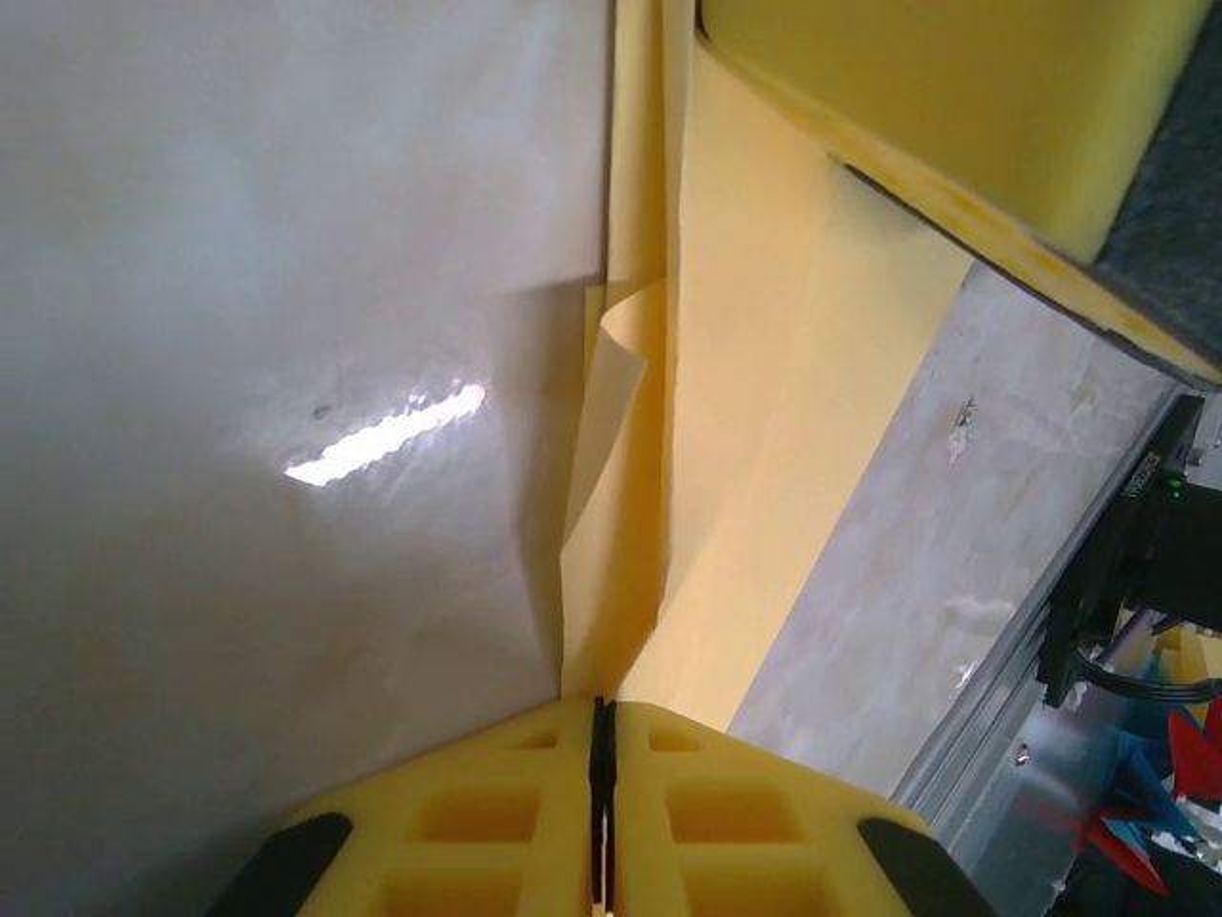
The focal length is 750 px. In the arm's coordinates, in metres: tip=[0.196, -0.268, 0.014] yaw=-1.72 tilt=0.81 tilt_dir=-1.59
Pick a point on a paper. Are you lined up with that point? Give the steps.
Paper: pixel (760, 342)
Spot straight below the gripper: (590, 730)
Gap right in the image: about 0.027 m
Gap up in the image: about 0.047 m
Image right, in the arm's axes = (cos(yaw), sin(yaw)) = (cos(-1.72), sin(-1.72)) = (-0.149, -0.989)
Image up, in the arm's axes = (-sin(yaw), cos(yaw)) = (0.989, -0.149)
Move = gap right * image right + gap up * image up = 0.027 * (-0.149, -0.989) + 0.047 * (0.989, -0.149) = (0.042, -0.034) m
Goal = tip + move = (0.196, -0.268) + (0.042, -0.034) = (0.238, -0.302) m
Length of the move = sqrt(0.042^2 + (-0.034)^2) = 0.054 m
Lined up (within 0.02 m)? 0.054 >= 0.02, so no
